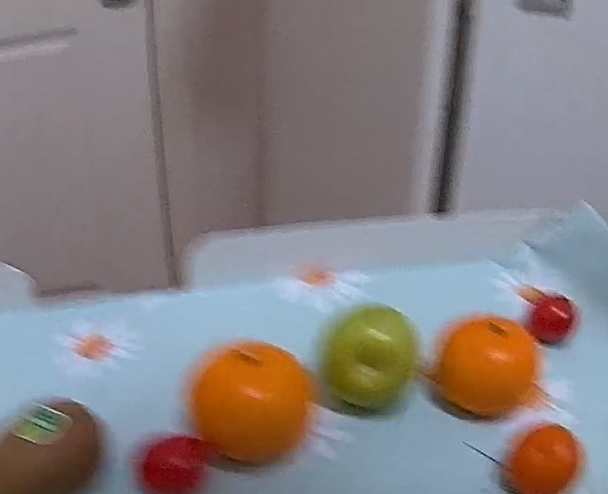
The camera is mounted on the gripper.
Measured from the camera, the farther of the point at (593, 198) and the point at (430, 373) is the point at (593, 198).
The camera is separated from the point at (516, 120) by 51.0 cm.
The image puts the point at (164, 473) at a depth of 27.8 cm.
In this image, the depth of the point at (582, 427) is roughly 33.3 cm.
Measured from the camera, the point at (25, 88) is 116.2 cm away.
